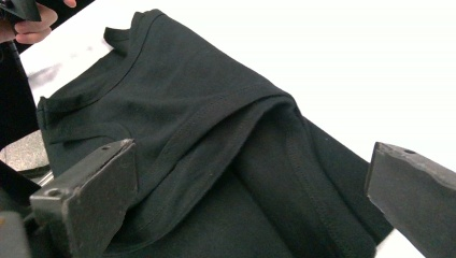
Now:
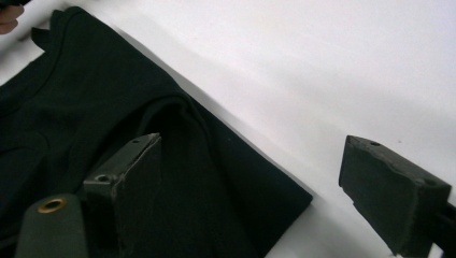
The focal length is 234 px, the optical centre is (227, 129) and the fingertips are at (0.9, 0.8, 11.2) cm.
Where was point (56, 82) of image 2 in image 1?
[136, 77]
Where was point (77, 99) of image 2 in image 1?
[162, 93]
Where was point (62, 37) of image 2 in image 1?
[145, 36]
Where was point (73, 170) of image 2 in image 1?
[163, 159]
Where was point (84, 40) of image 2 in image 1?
[167, 39]
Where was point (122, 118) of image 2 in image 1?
[227, 112]
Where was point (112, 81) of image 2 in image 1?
[200, 77]
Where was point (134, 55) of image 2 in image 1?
[224, 56]
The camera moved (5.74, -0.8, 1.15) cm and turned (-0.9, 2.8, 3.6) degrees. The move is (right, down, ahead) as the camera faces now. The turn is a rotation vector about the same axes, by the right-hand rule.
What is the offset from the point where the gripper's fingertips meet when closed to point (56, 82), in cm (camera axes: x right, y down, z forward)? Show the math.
In image 1: (136, 77)
Lens distortion: small
Without the rotation = (136, 77) rotated by (0.9, -2.8, -3.6) degrees = (119, 78)
Disparity in x = 119 - 56 = 63 px
Pixels from centre = 119 - 227 = -108 px
Depth = (focal length × move right - pixels from centre × move ahead) / disparity = (234 × 5.74 - (-108) × 1.15) / 63 = (1343.16 - (-124.2)) / 63 = 1467.36 / 63 = 23.3 cm
Right of the camera ≈ -17.2 cm
Down from the camera ≈ -4.8 cm
Offset = (right, down, depth) - fingertips = (-17.2, -4.8, 23.3) - (0.9, 0.8, 11.2) = (-18.1, -5.6, 12.1) cm
Would the fingertips close on that exact spot? no
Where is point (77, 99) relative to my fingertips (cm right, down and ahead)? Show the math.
In image 1: (162, 93)
Lens distortion: small
Without the rotation = (162, 93) rotated by (0.9, -2.8, -3.6) degrees = (147, 93)
Disparity in x = 147 - 77 = 70 px
Pixels from centre = 147 - 227 = -80 px
Depth = (focal length × move right - pixels from centre × move ahead) / disparity = (234 × 5.74 - (-80) × 1.15) / 70 = (1343.16 - (-92)) / 70 = 1435.16 / 70 = 20.5 cm
Right of the camera = (x - centre x) × depth / focal length = (77 - 227) × 20.5 / 234 = -13.1 cm
Down from the camera = (y - centre y) × depth / focal length = (99 - 129) × 20.5 / 234 = -2.6 cm
Offset = (right, down, depth) - fingertips = (-13.1, -2.6, 20.5) - (0.9, 0.8, 11.2) = (-14.0, -3.4, 9.3) cm
Would the fingertips close on that exact spot? no
